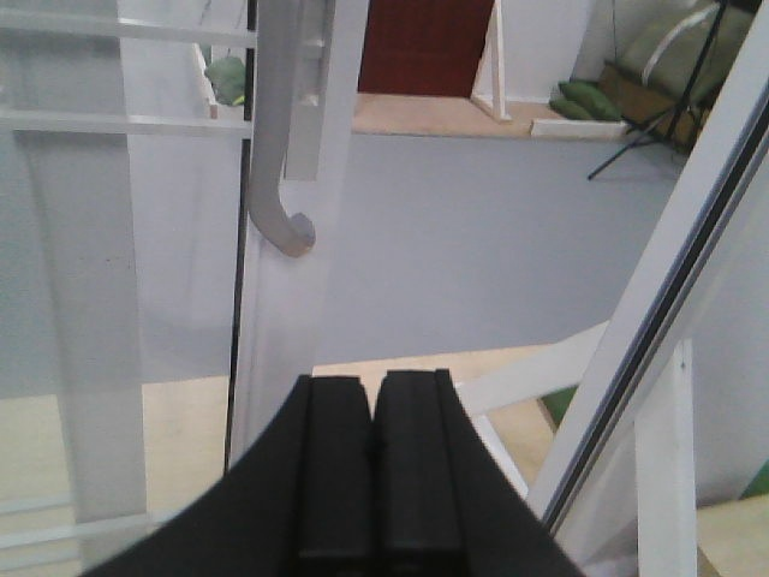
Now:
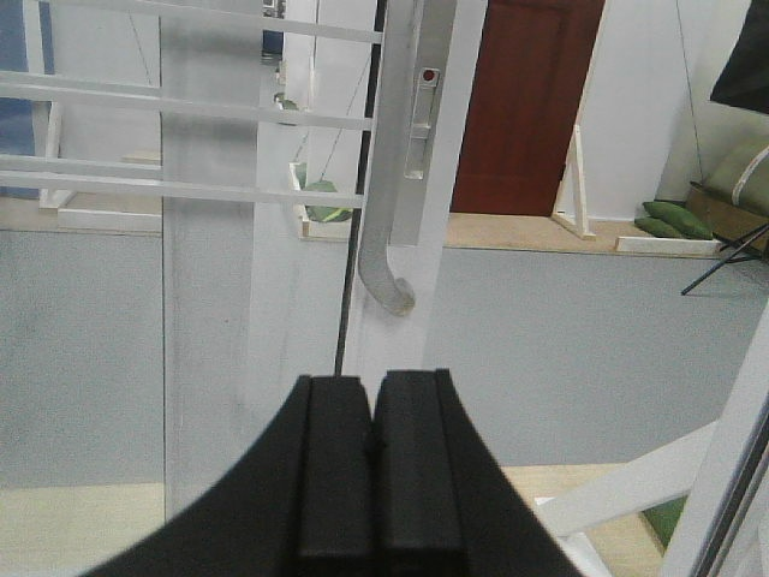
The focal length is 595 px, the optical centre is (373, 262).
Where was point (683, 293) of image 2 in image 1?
[589, 179]
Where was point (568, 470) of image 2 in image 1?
[475, 355]
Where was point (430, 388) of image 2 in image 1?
on the gripper
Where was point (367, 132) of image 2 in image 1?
[250, 51]
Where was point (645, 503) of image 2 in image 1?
[541, 391]
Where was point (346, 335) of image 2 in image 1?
[243, 273]
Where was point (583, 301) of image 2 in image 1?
[496, 188]
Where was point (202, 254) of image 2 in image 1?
[69, 190]
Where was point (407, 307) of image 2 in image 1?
[308, 245]
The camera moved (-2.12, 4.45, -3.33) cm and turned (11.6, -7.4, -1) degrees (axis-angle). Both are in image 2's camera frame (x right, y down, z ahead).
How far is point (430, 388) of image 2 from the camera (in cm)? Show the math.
In image 1: it moves with the camera, so can't triangulate
Estimated depth ≈ 10.3 cm
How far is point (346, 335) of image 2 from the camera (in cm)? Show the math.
In image 1: (243, 273)
Lens distortion: small
With the camera's turn undone = (243, 273) rotated by (-11.6, 7.4, 1) degrees = (319, 393)
Shift in y = 393 - 335 = 58 px
Pixels from centre = 393 - 262 = 131 px
Depth = (focal length × move down - pixels from centre × move ahead) / shift = (595 × 4.45 - 131 × (-3.33)) / 58 = (2647.75 - (-436.23)) / 58 = 3083.98 / 58 = 53.2 cm
